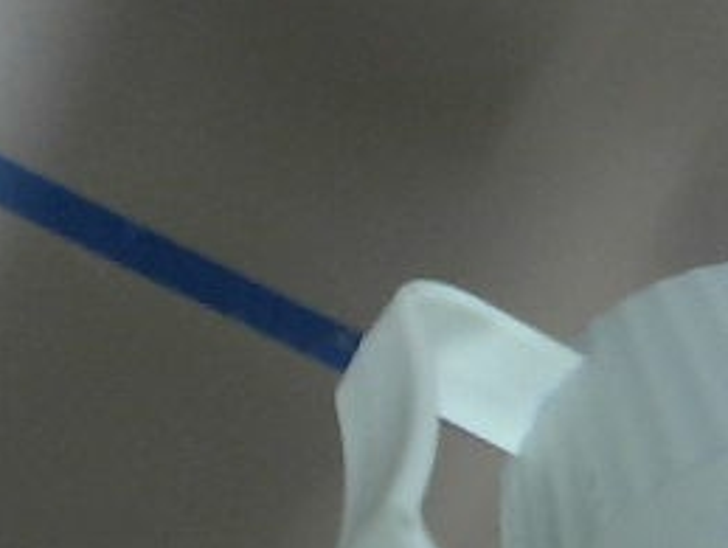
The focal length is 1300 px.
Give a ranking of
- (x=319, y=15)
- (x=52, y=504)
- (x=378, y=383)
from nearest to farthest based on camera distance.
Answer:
(x=378, y=383)
(x=319, y=15)
(x=52, y=504)

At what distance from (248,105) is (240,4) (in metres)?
0.02

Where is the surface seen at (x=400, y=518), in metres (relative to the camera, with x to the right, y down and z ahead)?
(0.004, 0.024, 0.127)

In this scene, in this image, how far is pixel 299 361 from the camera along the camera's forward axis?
28.4 centimetres

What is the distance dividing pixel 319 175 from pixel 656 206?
71 mm

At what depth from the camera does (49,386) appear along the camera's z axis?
285 millimetres

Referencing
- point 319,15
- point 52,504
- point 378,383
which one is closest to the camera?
point 378,383

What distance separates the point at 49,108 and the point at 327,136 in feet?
0.18

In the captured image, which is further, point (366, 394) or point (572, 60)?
point (572, 60)

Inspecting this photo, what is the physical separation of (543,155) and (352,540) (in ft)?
0.50

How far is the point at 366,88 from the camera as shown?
0.27 meters

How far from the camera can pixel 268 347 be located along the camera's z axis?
28.3 centimetres

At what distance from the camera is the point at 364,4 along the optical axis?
0.859 feet

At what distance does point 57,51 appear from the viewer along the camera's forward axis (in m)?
0.26

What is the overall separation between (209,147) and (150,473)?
0.07 m

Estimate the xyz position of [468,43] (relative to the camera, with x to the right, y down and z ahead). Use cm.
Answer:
(2.1, -4.7, 26.4)

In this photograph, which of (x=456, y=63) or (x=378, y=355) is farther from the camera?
(x=456, y=63)

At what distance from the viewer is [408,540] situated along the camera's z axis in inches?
4.90

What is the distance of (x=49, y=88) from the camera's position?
0.874 ft

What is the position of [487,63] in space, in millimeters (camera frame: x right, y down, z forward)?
(25, -43, 265)

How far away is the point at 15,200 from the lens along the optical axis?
27.3 centimetres

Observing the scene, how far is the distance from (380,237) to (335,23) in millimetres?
45

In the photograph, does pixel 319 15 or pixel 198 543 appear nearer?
pixel 319 15
